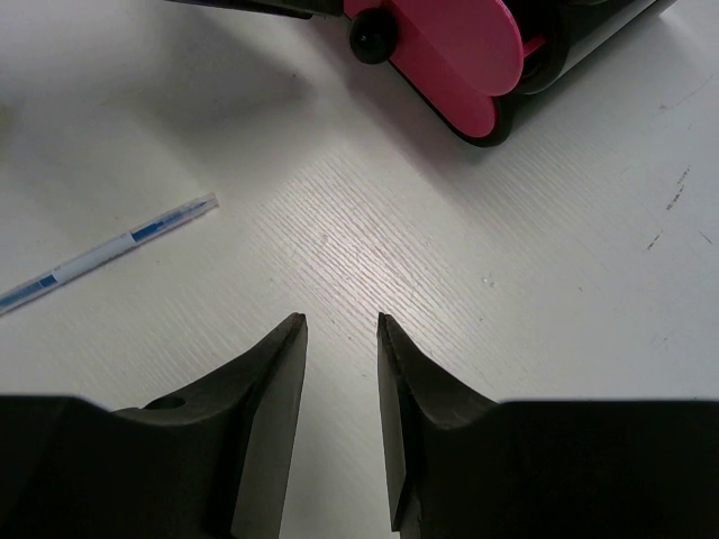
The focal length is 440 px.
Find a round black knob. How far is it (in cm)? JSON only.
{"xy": [373, 30], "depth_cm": 25.1}
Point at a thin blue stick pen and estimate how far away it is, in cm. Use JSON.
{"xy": [126, 241], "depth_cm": 25.8}
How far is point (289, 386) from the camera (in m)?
0.12
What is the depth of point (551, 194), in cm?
28.8
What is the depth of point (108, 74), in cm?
28.1
